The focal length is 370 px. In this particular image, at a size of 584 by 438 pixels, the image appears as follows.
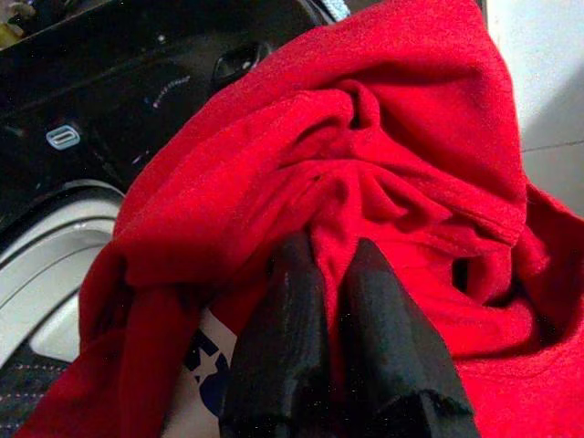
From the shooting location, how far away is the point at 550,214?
4.57 inches

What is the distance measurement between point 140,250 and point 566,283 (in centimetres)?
12.1

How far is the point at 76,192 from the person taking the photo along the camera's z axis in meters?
0.381

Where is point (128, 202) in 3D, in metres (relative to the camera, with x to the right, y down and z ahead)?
(-0.054, -0.005, 0.121)

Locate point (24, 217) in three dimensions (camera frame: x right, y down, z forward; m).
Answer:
(-0.289, -0.001, 0.394)

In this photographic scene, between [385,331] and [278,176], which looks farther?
[278,176]

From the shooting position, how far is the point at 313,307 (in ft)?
0.217

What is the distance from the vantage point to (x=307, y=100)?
0.089 m

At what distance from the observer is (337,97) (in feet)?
0.302

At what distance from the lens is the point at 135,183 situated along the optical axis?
0.398 ft

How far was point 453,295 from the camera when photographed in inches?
4.11

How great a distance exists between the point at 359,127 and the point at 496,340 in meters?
0.069

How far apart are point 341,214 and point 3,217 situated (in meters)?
0.441

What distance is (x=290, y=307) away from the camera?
67mm

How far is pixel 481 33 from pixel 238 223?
3.00 inches

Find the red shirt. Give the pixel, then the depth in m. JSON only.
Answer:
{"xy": [383, 173], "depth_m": 0.100}

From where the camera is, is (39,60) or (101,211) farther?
(101,211)

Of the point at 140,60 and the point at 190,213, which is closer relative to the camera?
the point at 190,213
